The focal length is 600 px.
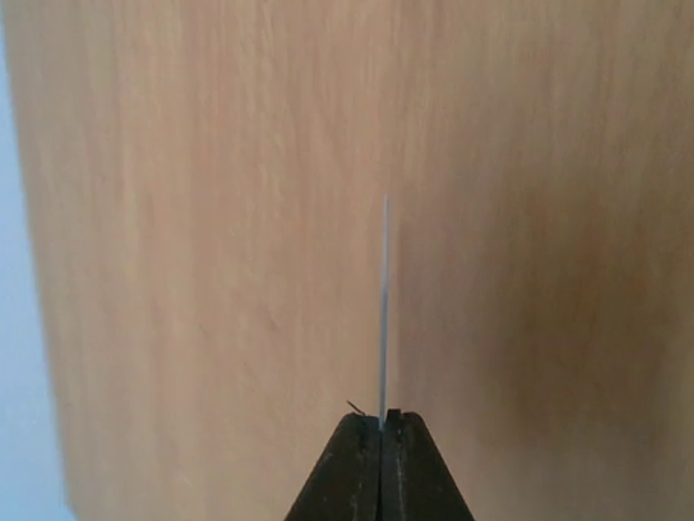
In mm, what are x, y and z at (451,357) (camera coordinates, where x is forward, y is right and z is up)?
(155, 27, -25)

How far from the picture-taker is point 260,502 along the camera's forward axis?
0.257 m

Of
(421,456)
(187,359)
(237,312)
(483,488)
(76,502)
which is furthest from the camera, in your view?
(76,502)

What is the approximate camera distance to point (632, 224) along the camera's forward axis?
4.39 inches

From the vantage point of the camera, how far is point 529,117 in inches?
4.87

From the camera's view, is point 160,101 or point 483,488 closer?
point 483,488

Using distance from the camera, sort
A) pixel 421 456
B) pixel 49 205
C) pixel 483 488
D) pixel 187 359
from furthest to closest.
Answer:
pixel 49 205
pixel 187 359
pixel 483 488
pixel 421 456

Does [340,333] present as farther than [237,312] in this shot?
No

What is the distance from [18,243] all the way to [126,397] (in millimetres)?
186

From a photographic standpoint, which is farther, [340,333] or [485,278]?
[340,333]

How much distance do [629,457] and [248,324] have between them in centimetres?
14.9

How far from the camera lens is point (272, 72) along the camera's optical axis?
18.9cm

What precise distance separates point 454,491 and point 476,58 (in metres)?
0.097

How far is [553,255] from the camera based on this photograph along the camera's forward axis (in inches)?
4.97

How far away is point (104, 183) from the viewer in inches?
12.65

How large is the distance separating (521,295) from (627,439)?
0.121 ft

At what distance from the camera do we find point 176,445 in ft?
1.045

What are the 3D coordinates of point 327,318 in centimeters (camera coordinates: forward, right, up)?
(19.4, -0.6, -1.9)

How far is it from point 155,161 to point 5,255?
0.872 ft

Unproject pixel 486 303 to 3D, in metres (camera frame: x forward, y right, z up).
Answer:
(0.143, 0.034, -0.010)

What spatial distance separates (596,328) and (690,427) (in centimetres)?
2.5

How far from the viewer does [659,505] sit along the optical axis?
0.393 feet

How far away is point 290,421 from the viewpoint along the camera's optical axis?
225mm
